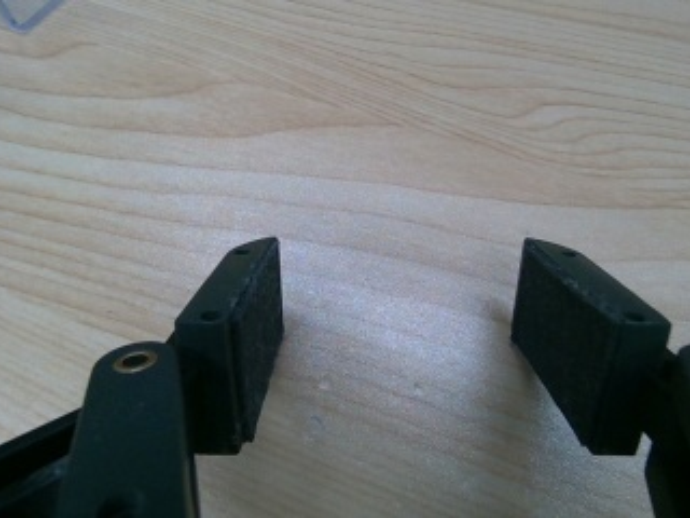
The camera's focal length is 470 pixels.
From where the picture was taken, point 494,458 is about 3.8 inches away.
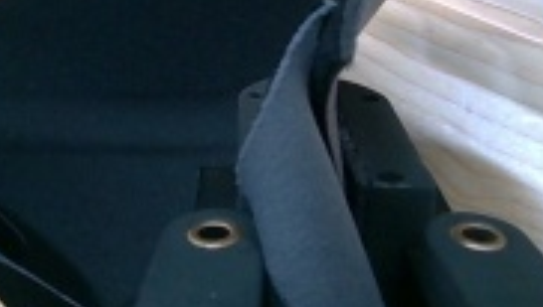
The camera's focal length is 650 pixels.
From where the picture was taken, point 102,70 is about 7.5 inches away.
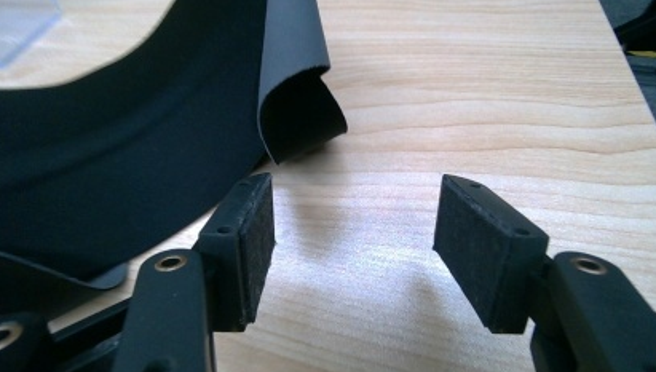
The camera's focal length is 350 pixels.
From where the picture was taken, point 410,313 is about 4.7 inches away.
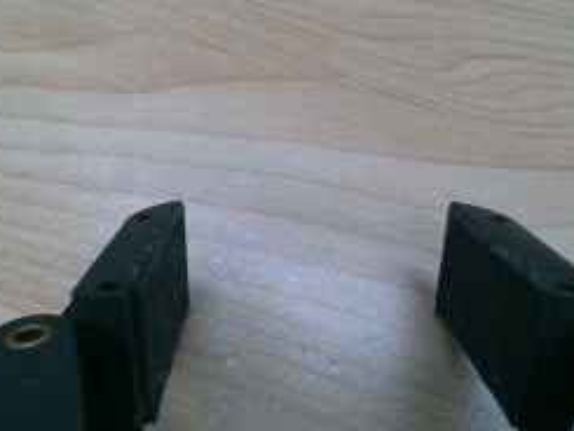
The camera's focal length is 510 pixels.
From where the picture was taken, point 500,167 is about 5.1 inches away.
